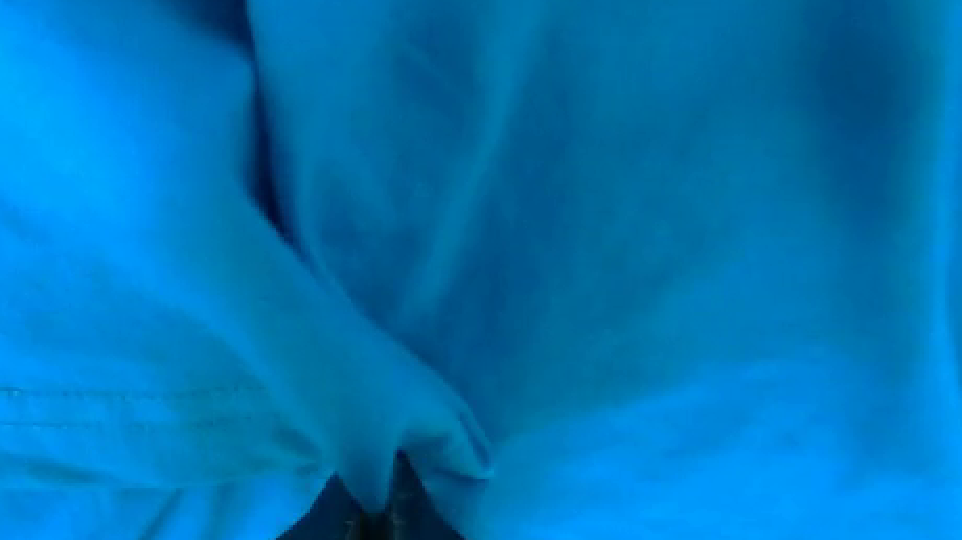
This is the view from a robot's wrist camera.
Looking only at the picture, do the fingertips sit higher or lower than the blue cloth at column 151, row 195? lower
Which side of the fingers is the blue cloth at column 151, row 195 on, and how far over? 3.0 cm left
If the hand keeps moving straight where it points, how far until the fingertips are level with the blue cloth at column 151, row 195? 0.5 cm
